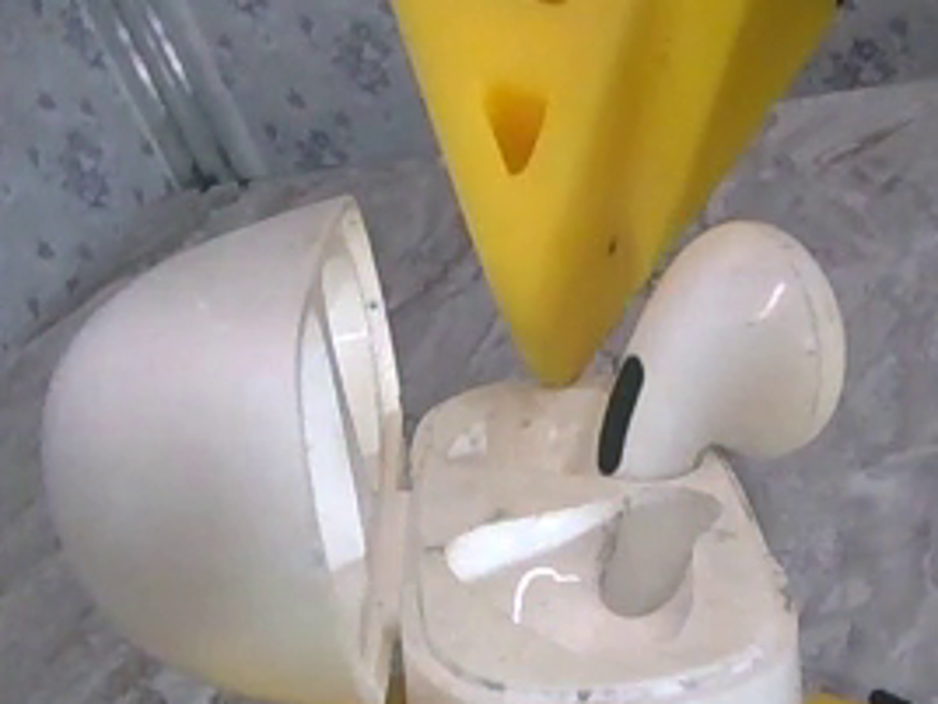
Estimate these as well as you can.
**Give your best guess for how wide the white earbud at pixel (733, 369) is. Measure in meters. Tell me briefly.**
From the image, the width of the white earbud at pixel (733, 369) is estimated at 0.014m.

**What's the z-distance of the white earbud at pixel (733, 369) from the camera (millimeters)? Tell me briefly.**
The camera sees the white earbud at pixel (733, 369) at a depth of 86mm.

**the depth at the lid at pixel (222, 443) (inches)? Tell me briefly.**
The depth of the lid at pixel (222, 443) is 2.5in.

